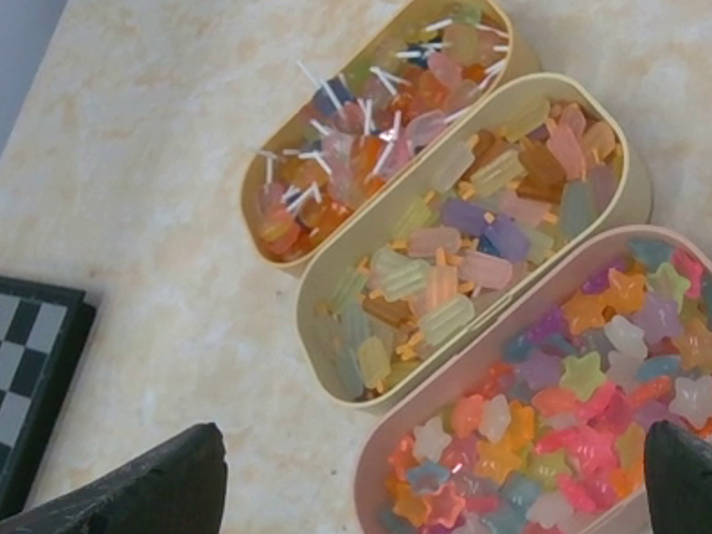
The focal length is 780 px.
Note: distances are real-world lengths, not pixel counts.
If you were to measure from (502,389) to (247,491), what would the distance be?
7.25 inches

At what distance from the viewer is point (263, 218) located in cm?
46.8

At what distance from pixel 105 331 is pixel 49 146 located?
0.831 feet

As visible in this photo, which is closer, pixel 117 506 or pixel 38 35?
pixel 117 506

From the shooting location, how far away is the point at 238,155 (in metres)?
0.581

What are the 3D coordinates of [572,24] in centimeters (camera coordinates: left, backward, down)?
(-12.1, -43.2, -13.5)

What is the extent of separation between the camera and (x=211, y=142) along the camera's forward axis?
609 millimetres

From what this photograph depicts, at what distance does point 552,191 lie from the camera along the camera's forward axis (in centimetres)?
36.4

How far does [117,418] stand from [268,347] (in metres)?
0.142

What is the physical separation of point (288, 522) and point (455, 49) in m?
0.275

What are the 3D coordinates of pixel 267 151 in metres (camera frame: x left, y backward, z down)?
(0.052, -0.488, -0.069)

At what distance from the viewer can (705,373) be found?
0.288 meters

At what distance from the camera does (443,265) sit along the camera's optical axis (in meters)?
0.385

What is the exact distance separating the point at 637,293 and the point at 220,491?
0.724 feet

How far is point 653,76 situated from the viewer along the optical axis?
1.264ft

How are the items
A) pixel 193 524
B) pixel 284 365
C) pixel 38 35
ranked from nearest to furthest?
1. pixel 193 524
2. pixel 284 365
3. pixel 38 35

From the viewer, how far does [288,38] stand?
597 mm

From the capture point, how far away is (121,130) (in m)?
0.701

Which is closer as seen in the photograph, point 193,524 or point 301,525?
point 193,524

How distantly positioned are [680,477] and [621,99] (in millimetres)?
309

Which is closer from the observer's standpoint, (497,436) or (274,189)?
(497,436)

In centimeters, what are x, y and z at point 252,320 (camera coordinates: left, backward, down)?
(6.4, -50.5, 3.5)

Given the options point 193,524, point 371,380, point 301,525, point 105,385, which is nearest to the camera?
point 193,524
